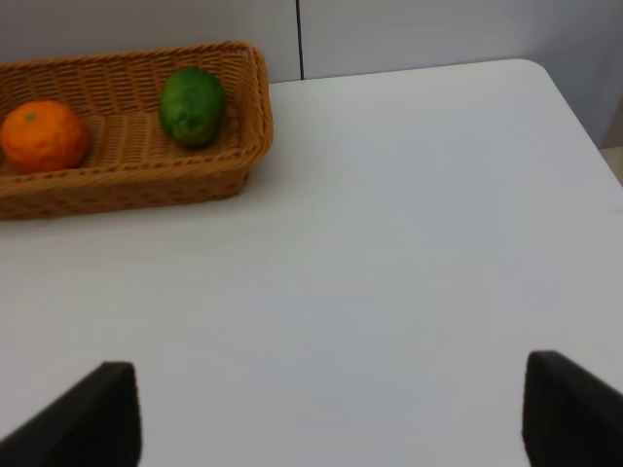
Q: Say how far the tool tip is from the orange located at <44, 138>.
A: 436 mm
Q: Say how far the tool tip is from the green lime-like fruit located at <193, 92>.
A: 412 mm
Q: Say how far the tool tip is from the tan basket located at <132, 167>.
A: 366 mm
